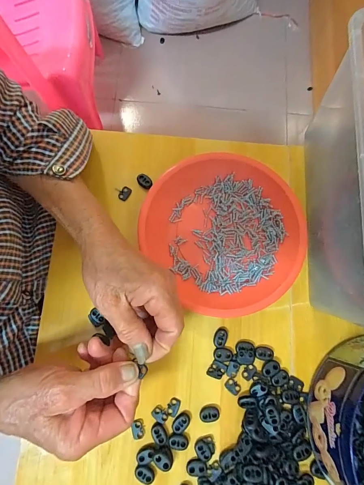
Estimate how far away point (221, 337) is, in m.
0.319
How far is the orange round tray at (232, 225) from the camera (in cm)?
33.7
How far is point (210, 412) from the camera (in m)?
0.304
